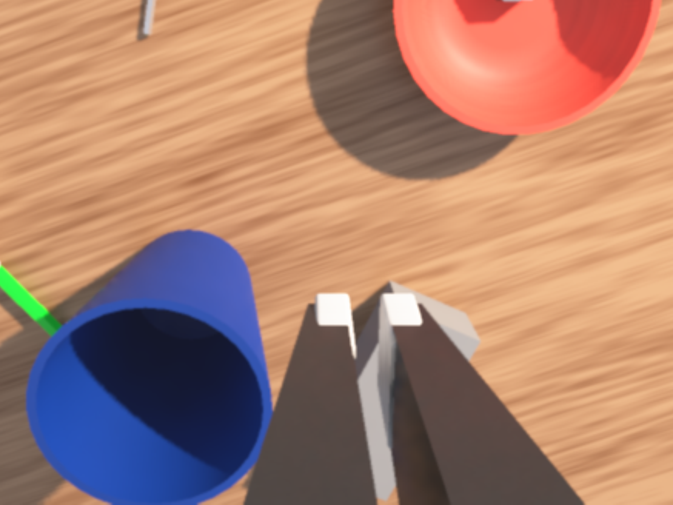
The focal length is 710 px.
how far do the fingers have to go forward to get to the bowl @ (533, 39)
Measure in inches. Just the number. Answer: 6.9
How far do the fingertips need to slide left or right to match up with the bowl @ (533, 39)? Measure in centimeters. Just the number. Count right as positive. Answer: +8.0
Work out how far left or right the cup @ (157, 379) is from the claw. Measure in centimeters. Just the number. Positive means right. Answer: -7.1
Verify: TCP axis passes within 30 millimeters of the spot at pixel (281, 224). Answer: no
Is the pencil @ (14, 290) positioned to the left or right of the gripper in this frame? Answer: left
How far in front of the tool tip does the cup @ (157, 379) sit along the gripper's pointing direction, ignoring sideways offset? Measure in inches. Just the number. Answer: 5.5
